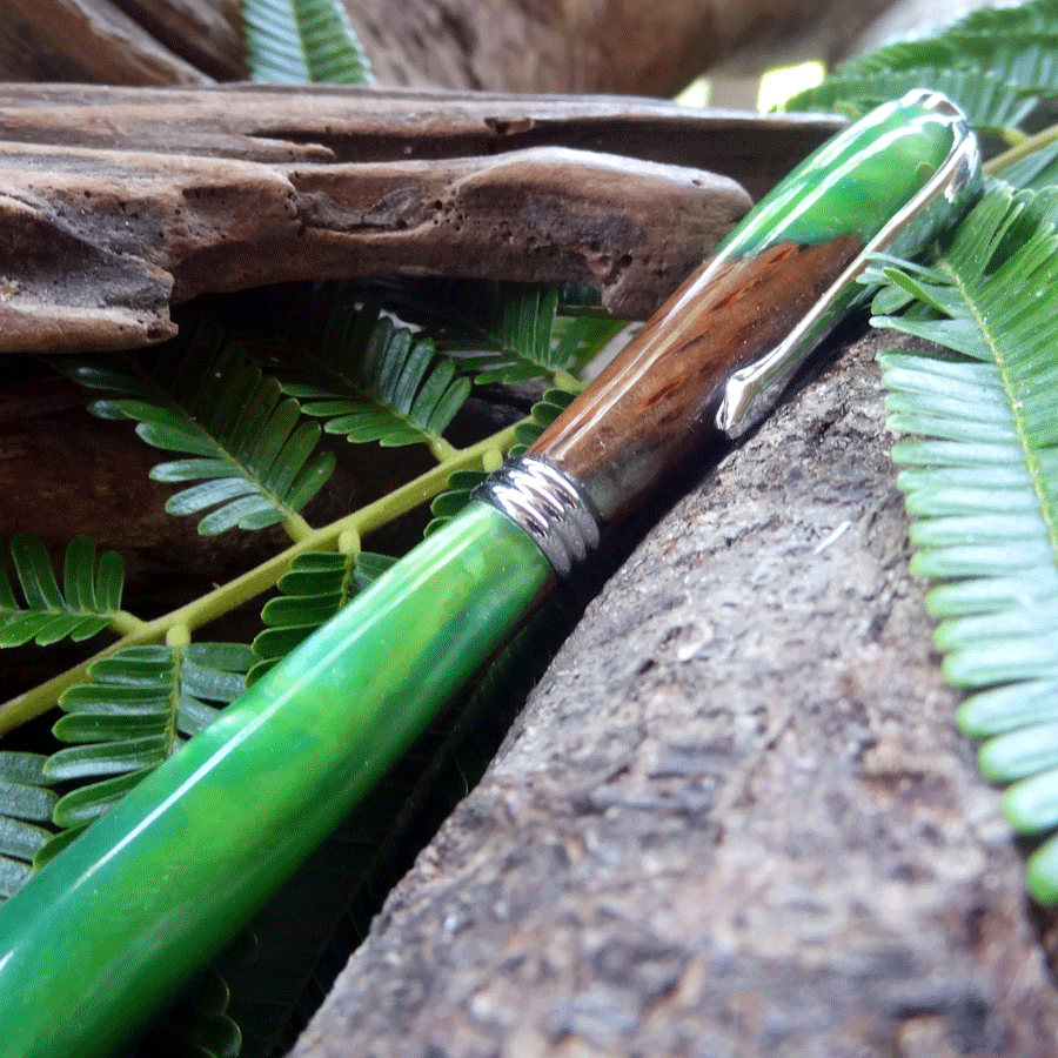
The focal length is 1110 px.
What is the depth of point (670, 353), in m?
0.106
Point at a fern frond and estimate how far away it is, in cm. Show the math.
Position in the image: (218, 432)
Edges: (69, 361), (307, 500)
Size in the image = sqrt((307 - 69)^2 + (500 - 361)^2) = 276 px
Real size ≈ 3.0 cm
Depth = focal length * real size / size in the image = 1110 * 3.0 / 276 = 12.1 cm
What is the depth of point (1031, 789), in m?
0.070
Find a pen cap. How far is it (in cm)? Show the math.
Position in the image: (765, 300)
Edges: (575, 480), (959, 113)
Size in the image = sqrt((959 - 575)^2 + (480 - 113)^2) = 531 px
Real size ≈ 5.1 cm
Depth = focal length * real size / size in the image = 1110 * 5.1 / 531 = 10.7 cm
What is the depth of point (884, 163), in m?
0.110
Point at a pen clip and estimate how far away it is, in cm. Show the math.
Position in the image: (838, 296)
Edges: (725, 433), (972, 132)
Size in the image = sqrt((972 - 725)^2 + (433 - 132)^2) = 389 px
Real size ≈ 3.8 cm
Depth = focal length * real size / size in the image = 1110 * 3.8 / 389 = 10.8 cm
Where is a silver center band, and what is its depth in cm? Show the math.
Position in the image: (544, 509)
Edges: (500, 468), (588, 551)
Size in the image = sqrt((588 - 500)^2 + (551 - 468)^2) = 121 px
Real size ≈ 1.1 cm
Depth = focal length * real size / size in the image = 1110 * 1.1 / 121 = 10.1 cm
